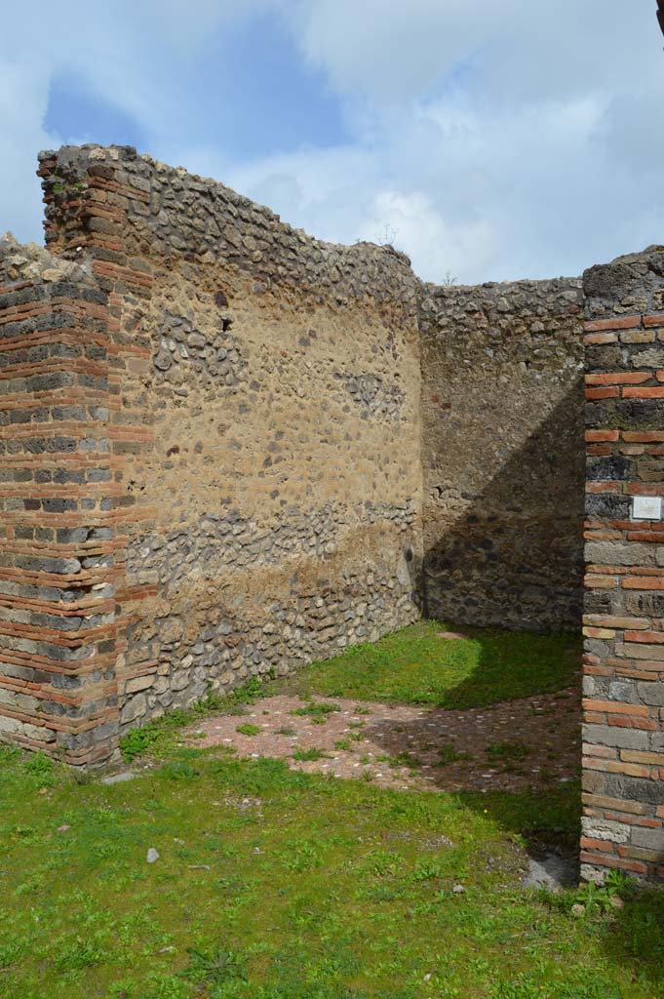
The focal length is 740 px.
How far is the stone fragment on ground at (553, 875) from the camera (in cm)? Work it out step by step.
Edges: (524, 876), (577, 875)
Actual span ≈ 32.9 cm
Span in the image = √((577 − 524)² + (876 − 875)²) = 53 px
Distance from the camera = focal length × actual span ÷ span in the image = 740 × 32.9 ÷ 53 = 459.4 cm
